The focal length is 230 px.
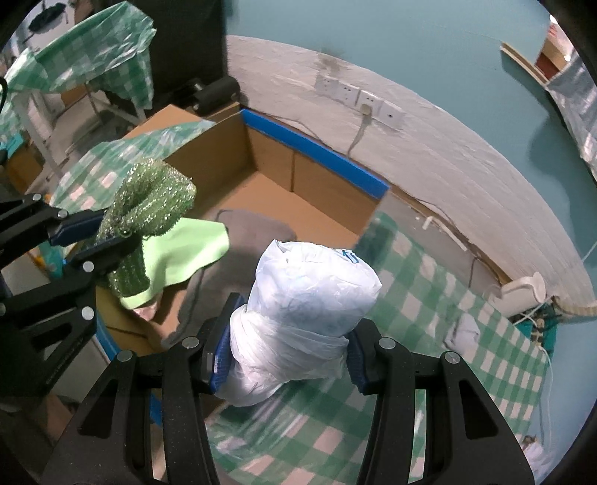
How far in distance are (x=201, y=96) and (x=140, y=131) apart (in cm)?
50.9

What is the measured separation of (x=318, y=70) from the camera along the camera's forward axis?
25.68 inches

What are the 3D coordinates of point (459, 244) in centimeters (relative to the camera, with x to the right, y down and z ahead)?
(70.7, 1.2, 76.6)

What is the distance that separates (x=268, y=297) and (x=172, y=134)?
1.489 feet

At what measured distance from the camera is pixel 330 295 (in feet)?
0.247

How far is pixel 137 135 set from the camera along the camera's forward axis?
0.382m

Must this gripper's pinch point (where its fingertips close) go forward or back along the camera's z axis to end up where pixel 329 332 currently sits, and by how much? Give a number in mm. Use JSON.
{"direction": "back", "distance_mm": 51}

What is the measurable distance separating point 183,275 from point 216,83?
93.0 cm

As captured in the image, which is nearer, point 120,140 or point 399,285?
point 399,285

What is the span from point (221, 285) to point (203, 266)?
0.037 metres

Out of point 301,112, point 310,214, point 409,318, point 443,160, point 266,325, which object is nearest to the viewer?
point 266,325

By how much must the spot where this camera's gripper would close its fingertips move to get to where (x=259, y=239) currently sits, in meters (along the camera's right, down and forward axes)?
(-0.036, -0.039, 0.144)

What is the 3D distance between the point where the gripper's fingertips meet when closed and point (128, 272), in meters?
0.113

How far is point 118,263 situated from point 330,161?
0.228m

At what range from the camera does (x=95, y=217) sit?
110 millimetres

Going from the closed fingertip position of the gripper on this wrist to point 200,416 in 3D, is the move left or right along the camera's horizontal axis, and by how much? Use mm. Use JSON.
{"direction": "left", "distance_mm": 25}

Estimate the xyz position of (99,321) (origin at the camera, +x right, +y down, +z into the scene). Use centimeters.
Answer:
(-17.9, 7.5, 15.2)

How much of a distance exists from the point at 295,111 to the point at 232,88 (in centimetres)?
30.8

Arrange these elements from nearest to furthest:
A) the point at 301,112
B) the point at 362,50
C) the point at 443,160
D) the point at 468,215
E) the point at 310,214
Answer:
1. the point at 310,214
2. the point at 362,50
3. the point at 443,160
4. the point at 468,215
5. the point at 301,112

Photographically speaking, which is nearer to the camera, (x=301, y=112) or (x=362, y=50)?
(x=362, y=50)

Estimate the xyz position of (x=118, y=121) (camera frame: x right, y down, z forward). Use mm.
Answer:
(-1031, -732, 969)

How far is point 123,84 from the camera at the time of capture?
42.8 cm

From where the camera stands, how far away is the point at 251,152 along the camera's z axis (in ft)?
1.119

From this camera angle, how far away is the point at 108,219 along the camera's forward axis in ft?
0.375

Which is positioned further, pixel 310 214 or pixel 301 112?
pixel 301 112

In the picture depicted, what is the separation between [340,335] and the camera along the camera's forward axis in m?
0.081

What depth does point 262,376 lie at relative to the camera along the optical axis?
0.080 meters
